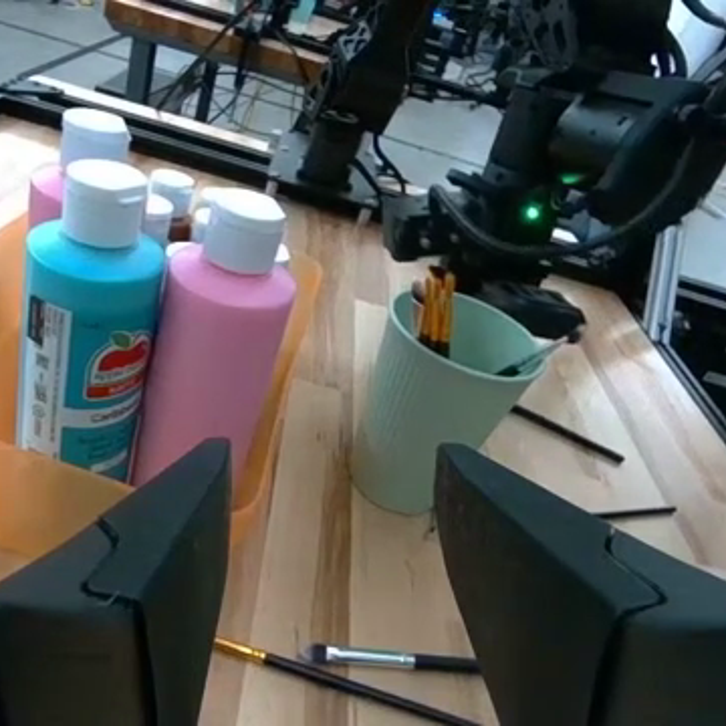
### Are my finger tips less than 6 cm off from the pink bottle at pixel [216, 325]? Yes or no?
No.

### How big is the gap between the gripper tips and the taller teal bottle at pixel [79, 337]? Measure in cm.
16.5

